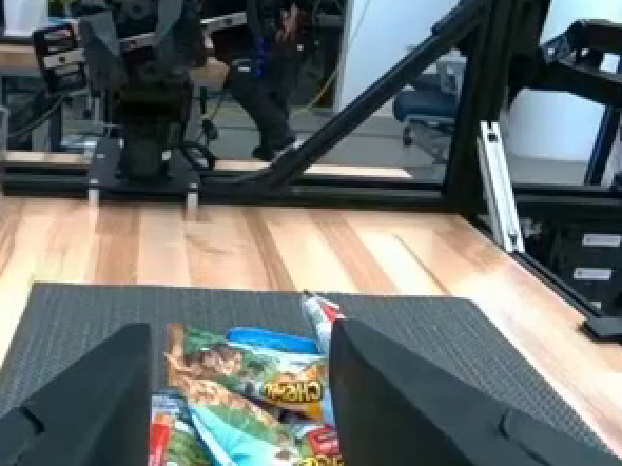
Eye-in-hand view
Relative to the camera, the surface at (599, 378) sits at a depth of 503 mm.
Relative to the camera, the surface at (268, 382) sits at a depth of 361 mm.
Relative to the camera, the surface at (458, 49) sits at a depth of 775 mm.
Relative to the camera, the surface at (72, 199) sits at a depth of 714 mm.
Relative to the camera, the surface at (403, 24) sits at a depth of 3665 mm.
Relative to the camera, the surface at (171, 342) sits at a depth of 420 mm.
